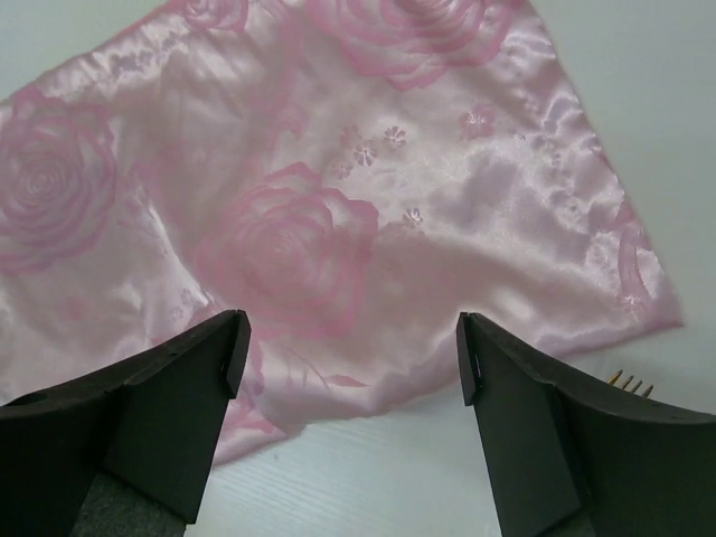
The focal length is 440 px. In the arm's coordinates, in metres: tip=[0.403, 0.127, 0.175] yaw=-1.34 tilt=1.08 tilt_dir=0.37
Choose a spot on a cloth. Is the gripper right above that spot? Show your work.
Cloth: pixel (354, 172)
Where the gripper would land: (418, 335)
Error right in the image ≈ -0.043 m
Error up in the image ≈ 0.116 m
Image right, in the arm's axes = (cos(yaw), sin(yaw)) = (cos(-1.34), sin(-1.34)) = (0.229, -0.973)
Image up, in the arm's axes = (-sin(yaw), cos(yaw)) = (0.973, 0.229)
Move = error right × image right + error up × image up = -0.043 × (0.229, -0.973) + 0.116 × (0.973, 0.229) = (0.103, 0.068) m
Goal = tip + move = (0.403, 0.127) + (0.103, 0.068) = (0.506, 0.195) m
Distance to move = √(0.103² + 0.068²) = 0.123 m
Lined up (within 0.02 m)? 0.123 ≥ 0.02, so no
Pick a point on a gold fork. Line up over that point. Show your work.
Gold fork: pixel (618, 375)
Where the gripper would land: (418, 335)
Error right in the image ≈ 0.119 m
Error up in the image ≈ -0.025 m
Image right, in the arm's axes = (cos(yaw), sin(yaw)) = (cos(-1.34), sin(-1.34)) = (0.229, -0.973)
Image up, in the arm's axes = (-sin(yaw), cos(yaw)) = (0.973, 0.229)
Move = error right × image right + error up × image up = 0.119 × (0.229, -0.973) + (-0.025) × (0.973, 0.229) = (0.003, -0.122) m
Goal = tip + move = (0.403, 0.127) + (0.003, -0.122) = (0.406, 0.005) m
Distance to move = √(0.003² + (-0.122)²) = 0.122 m
Lined up before moving (within 0.02 m)? 0.122 ≥ 0.02, so no
